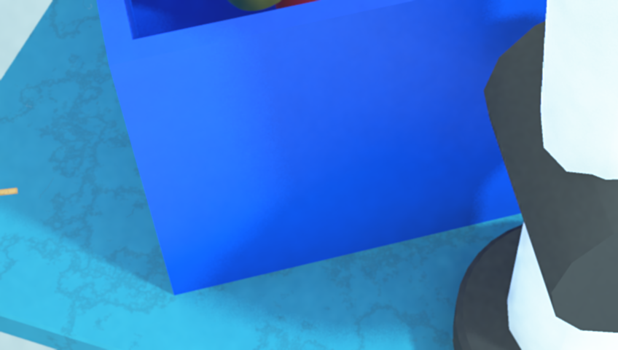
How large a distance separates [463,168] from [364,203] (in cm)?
6.3

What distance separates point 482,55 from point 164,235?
0.209 m

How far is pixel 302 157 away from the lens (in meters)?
0.627

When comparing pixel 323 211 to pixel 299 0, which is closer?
pixel 323 211

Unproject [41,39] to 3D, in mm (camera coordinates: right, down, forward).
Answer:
(-200, -102, 843)

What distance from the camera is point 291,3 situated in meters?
0.784

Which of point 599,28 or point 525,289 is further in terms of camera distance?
point 525,289

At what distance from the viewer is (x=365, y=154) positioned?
0.640 m

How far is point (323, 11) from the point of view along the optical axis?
0.546 metres

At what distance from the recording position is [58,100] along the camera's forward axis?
807mm

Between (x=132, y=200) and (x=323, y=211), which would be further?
(x=132, y=200)

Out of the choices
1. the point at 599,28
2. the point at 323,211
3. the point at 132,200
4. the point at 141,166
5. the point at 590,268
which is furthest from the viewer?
the point at 132,200

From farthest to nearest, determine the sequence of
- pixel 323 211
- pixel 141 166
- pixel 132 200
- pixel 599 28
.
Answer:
pixel 132 200
pixel 323 211
pixel 141 166
pixel 599 28

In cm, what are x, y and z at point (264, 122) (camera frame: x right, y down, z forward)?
(-2.4, -2.8, 59.4)

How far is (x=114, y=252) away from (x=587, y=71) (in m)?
0.391

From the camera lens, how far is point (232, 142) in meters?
0.601

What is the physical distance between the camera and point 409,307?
698 mm

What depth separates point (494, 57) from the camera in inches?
23.54

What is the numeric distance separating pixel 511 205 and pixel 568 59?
0.295 metres

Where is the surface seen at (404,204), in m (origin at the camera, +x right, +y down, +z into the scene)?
(0.058, 0.018, 0.692)

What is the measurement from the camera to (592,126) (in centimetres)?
45.3

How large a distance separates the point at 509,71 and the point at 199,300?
270 mm

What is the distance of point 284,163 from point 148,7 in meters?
0.277
